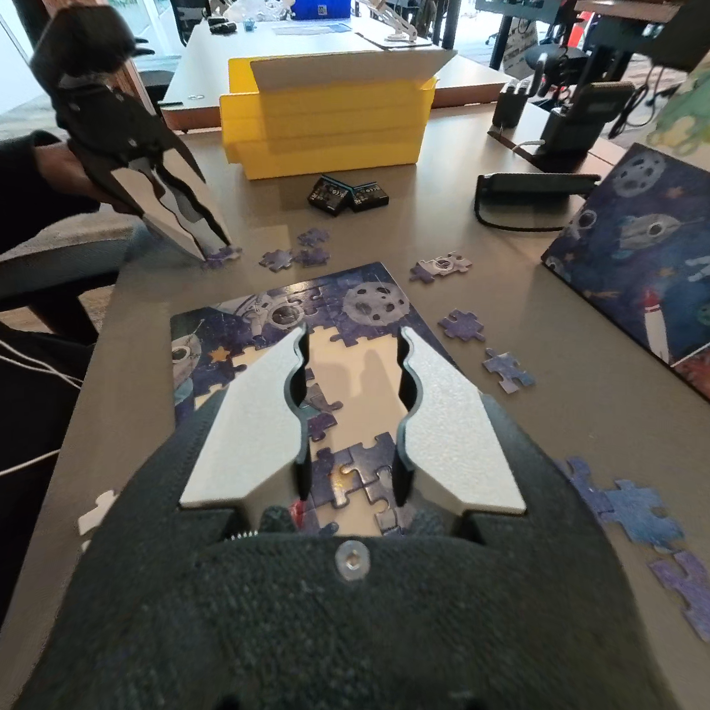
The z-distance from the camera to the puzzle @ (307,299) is two hundred ninety millimetres.
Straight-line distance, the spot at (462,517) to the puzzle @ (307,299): two hundred fifty-three millimetres.
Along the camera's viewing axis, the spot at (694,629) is one hundred forty-six millimetres out.
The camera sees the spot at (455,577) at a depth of forty-eight millimetres.
